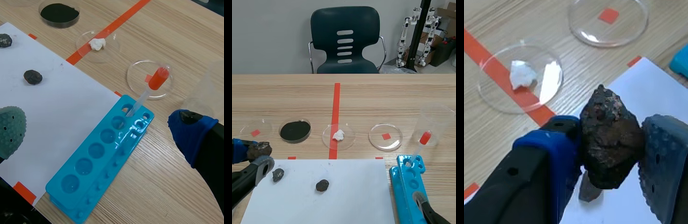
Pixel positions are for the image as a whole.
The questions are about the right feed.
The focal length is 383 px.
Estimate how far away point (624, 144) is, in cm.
14.2
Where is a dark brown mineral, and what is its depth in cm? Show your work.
Position in the image: (609, 148)
Edges: (583, 137), (644, 136)
Size in pixels = sqrt((644 - 583)**2 + (137 - 136)**2) = 61 px
Physical size ~ 2.3 cm
Depth = focal length * physical size / size in pixels = 383 * 2.3 / 61 = 14.4 cm
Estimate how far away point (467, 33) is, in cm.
44.0
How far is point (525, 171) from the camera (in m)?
0.104
